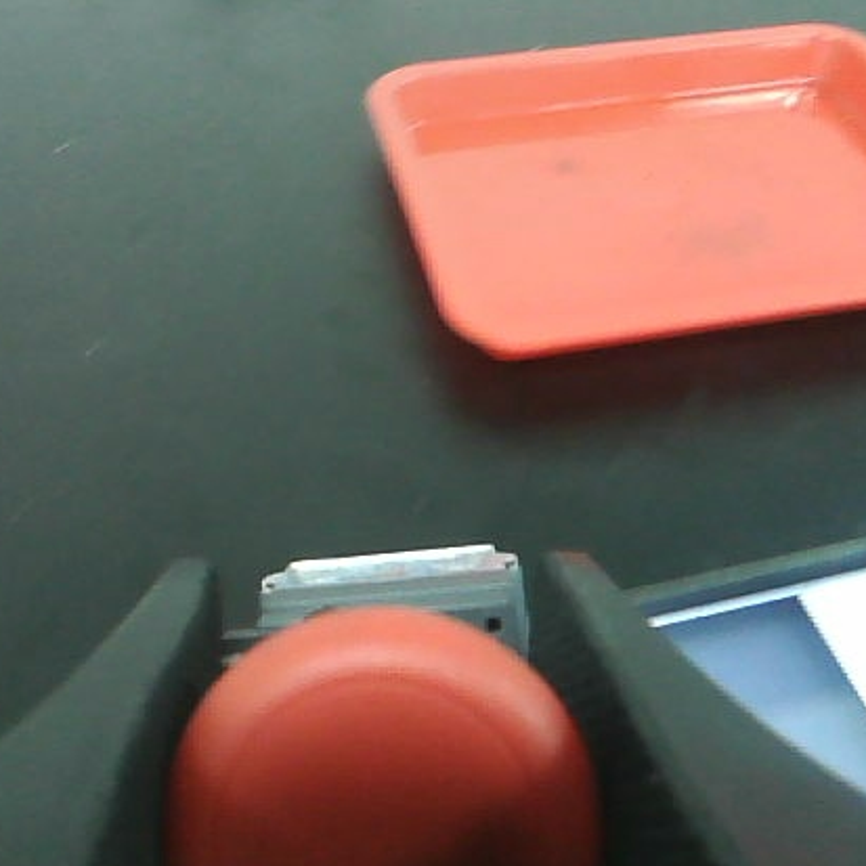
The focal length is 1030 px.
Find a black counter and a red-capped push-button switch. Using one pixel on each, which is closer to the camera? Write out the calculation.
Black counter: pixel (51, 332), depth: about 52.7 cm
Red-capped push-button switch: pixel (386, 762), depth: about 8.9 cm
Depths: 8.9 < 52.7
Closer: red-capped push-button switch
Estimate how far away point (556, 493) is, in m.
0.45
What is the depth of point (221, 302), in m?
0.54
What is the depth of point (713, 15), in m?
0.77
